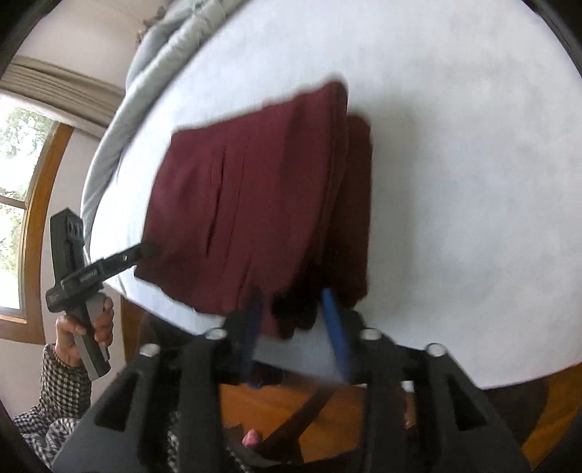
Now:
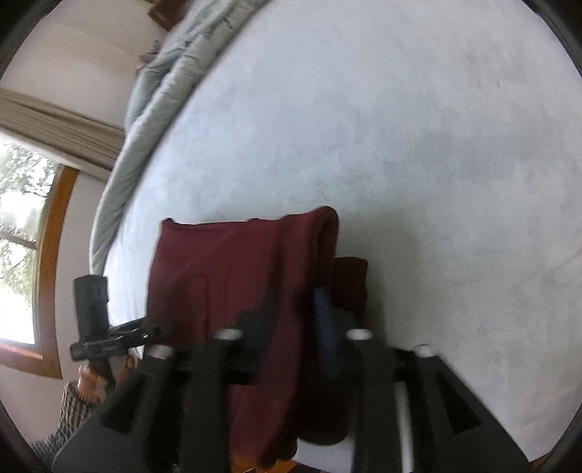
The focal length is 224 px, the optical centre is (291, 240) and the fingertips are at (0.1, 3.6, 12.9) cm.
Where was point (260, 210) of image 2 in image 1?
[274, 98]
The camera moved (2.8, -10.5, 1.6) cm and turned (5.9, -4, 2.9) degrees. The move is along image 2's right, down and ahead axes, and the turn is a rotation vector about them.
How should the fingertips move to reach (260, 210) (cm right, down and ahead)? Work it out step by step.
Match in image 1: (274, 98)
Lens distortion: too large to triangulate
Depth ≈ 26.1 cm
Right of the camera = (x - centre x) * depth / focal length = (260 - 291) * 26.1 / 224 = -3.6 cm
Down from the camera = (y - centre y) * depth / focal length = (210 - 240) * 26.1 / 224 = -3.5 cm
Offset = (right, down, depth) - fingertips = (-3.6, -3.5, 26.1) - (0.1, 3.6, 12.9) = (-3.7, -7.1, 13.2) cm
Would closing now pinch that exact spot? no
